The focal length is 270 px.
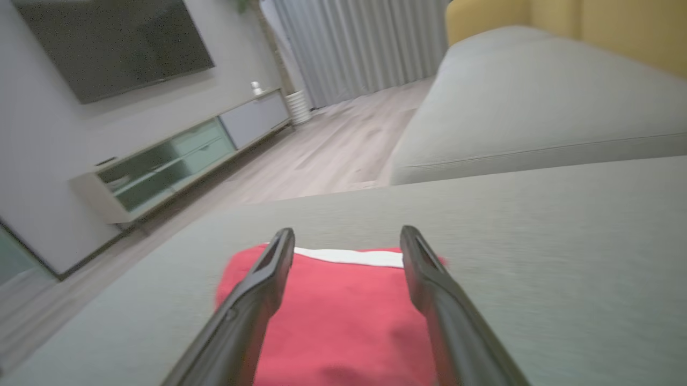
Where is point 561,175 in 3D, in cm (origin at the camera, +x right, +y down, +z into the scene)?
(23.9, -4.3, 28.4)

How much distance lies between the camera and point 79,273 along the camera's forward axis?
1565mm

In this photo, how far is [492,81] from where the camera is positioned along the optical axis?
0.727 metres

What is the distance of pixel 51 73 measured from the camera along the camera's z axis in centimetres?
151.9

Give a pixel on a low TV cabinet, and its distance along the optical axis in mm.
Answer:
(177, 165), 1946 mm

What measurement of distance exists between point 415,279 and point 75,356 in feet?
1.486

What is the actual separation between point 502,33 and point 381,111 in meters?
1.087

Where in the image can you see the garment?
(343, 322)

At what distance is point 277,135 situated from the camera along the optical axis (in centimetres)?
319.3

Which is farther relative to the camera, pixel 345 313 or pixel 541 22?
pixel 541 22

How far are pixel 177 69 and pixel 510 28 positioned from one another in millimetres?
2509

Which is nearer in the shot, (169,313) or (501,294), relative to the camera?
(501,294)

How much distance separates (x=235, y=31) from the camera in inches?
107.54

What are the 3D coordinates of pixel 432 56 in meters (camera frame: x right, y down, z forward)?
(1.033, -1.857, 3.065)

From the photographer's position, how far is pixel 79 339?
1.118 ft

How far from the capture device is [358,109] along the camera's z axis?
9.607 ft

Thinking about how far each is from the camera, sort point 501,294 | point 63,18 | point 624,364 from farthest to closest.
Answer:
point 63,18
point 501,294
point 624,364

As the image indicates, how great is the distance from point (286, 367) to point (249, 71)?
3337 millimetres

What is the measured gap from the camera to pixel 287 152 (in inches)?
92.31
